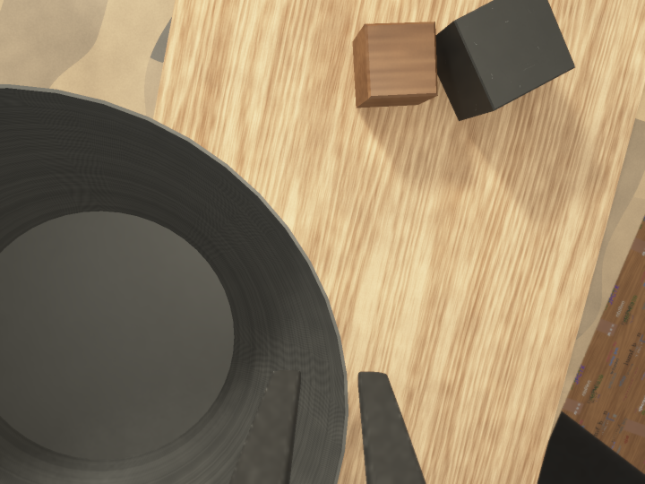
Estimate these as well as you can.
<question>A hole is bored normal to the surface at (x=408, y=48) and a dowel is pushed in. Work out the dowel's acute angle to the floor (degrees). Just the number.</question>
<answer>90</answer>
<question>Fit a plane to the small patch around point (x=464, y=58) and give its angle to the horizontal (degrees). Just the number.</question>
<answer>90</answer>
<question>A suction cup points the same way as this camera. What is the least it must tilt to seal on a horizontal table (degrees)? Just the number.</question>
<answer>10</answer>
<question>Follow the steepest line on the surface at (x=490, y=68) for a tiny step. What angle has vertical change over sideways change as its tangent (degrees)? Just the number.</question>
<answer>0</answer>
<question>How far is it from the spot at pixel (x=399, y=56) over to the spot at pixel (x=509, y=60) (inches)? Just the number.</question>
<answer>2</answer>
